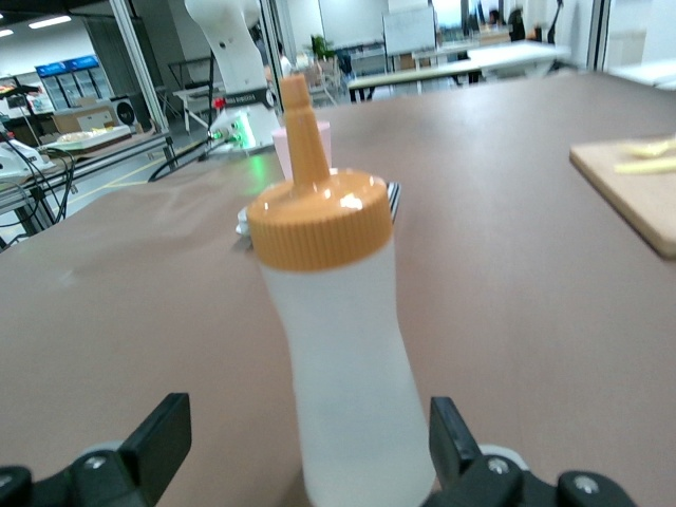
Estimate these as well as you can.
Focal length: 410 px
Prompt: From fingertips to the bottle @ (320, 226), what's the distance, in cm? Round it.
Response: 8 cm.

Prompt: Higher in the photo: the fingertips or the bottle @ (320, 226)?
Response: The bottle @ (320, 226).

